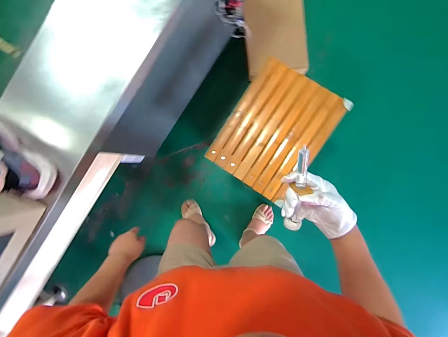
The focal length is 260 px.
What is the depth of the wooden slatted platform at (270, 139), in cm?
79.1
